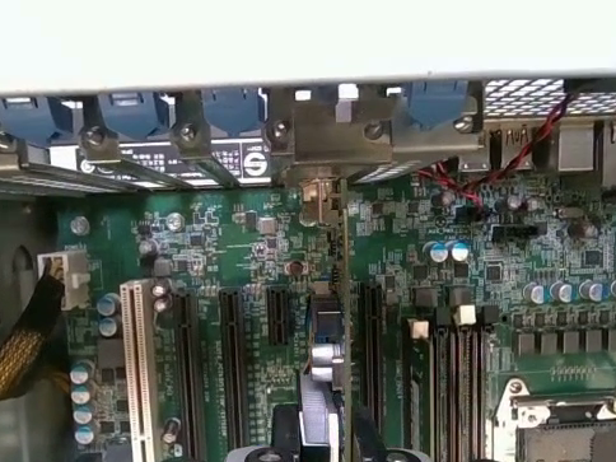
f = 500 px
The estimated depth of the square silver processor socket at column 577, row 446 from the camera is 9.1 inches.
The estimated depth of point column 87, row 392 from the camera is 8.2 inches.
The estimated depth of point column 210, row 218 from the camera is 8.6 inches.
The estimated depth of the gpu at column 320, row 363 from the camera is 5.7 inches.
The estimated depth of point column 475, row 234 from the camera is 9.0 inches.
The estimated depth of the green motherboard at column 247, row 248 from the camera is 8.7 inches.
